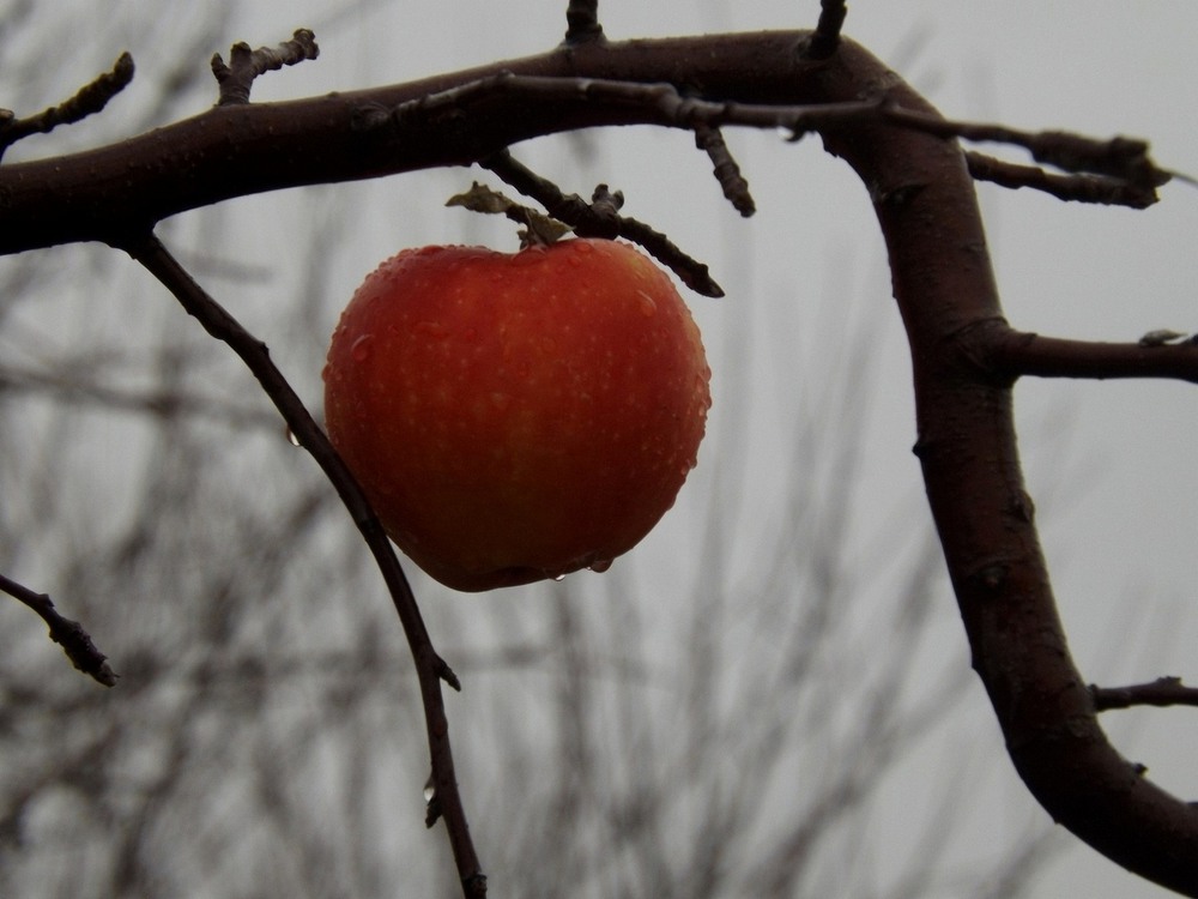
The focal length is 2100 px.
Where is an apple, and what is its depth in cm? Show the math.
Position in the image: (518, 404)
Edges: (327, 418), (708, 390)
Size in the image = sqrt((708 - 327)^2 + (418 - 390)^2) = 382 px
Real size: about 8.0 cm
Depth = focal length * real size / size in the image = 2100 * 8.0 / 382 = 44.0 cm
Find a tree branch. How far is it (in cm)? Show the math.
Position in the image: (603, 219)
Edges: (480, 160), (722, 289)
Size in the image = sqrt((722 - 480)^2 + (289 - 160)^2) = 274 px
Real size: about 5.5 cm
Depth = focal length * real size / size in the image = 2100 * 5.5 / 274 = 42.2 cm
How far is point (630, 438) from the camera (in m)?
0.441
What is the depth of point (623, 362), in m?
0.440
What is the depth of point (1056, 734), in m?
0.334
